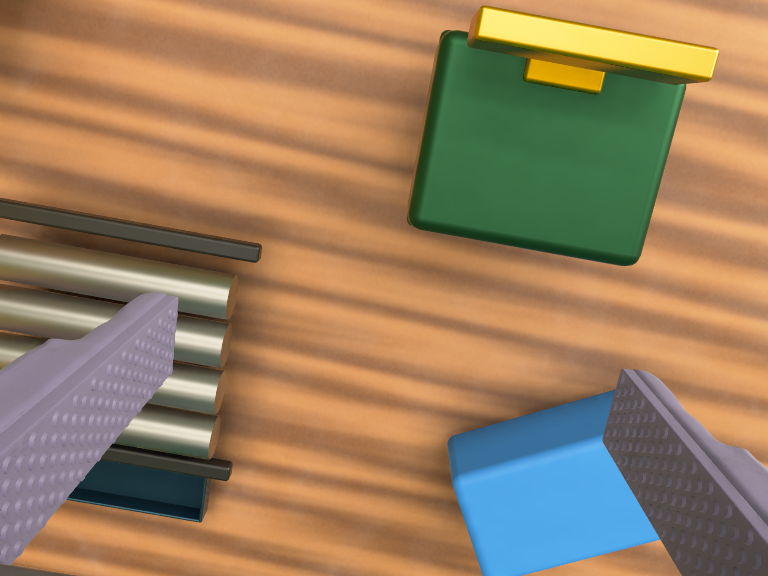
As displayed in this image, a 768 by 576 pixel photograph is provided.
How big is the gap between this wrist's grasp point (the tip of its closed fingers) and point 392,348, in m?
0.393

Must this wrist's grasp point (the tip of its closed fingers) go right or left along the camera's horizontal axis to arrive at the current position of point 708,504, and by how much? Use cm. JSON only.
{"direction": "right", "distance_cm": 6.4}

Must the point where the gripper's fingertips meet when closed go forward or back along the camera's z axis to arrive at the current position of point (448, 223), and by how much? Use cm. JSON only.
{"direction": "forward", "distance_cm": 25.9}

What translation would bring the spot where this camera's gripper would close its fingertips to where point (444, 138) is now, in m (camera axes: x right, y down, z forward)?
(0.036, -0.120, 0.246)

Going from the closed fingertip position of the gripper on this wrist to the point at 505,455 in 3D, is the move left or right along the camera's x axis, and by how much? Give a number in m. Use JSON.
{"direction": "right", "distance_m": 0.092}

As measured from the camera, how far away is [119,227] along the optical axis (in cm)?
53.9

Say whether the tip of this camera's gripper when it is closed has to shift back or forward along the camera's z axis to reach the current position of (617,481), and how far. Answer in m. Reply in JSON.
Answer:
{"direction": "forward", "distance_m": 0.329}

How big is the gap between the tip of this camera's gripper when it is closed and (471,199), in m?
0.273

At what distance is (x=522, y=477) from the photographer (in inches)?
21.13

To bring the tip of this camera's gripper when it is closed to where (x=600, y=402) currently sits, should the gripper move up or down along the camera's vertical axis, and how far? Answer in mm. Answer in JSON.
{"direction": "down", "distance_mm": 70}

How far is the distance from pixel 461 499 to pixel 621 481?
122 mm

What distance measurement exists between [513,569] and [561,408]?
135 millimetres

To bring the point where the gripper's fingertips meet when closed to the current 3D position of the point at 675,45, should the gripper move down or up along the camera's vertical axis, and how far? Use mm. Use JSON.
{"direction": "up", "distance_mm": 152}

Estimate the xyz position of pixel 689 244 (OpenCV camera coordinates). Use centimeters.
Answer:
(24.7, -3.5, 57.0)

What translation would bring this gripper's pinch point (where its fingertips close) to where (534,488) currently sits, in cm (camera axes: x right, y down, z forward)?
(11.2, 12.9, 33.2)

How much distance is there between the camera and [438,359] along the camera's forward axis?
0.600 m

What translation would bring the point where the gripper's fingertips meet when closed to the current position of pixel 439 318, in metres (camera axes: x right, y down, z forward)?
(0.043, 0.002, 0.384)

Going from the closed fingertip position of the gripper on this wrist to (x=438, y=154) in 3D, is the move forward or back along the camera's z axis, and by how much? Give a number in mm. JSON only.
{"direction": "forward", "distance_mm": 248}

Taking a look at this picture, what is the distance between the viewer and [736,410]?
60.4cm

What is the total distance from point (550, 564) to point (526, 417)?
0.383 feet
